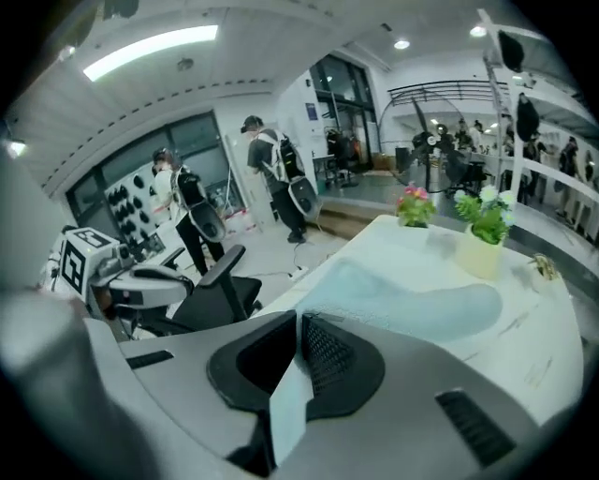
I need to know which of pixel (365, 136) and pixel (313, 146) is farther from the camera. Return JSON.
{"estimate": "pixel (365, 136)"}
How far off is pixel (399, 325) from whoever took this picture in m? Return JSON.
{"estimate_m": 0.17}
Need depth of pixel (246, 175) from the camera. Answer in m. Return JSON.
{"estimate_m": 2.09}
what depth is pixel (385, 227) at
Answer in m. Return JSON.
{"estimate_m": 0.42}
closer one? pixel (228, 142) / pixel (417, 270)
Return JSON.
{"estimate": "pixel (417, 270)"}
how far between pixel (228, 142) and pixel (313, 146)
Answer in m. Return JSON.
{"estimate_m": 1.90}
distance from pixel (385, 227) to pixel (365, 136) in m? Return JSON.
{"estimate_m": 5.73}
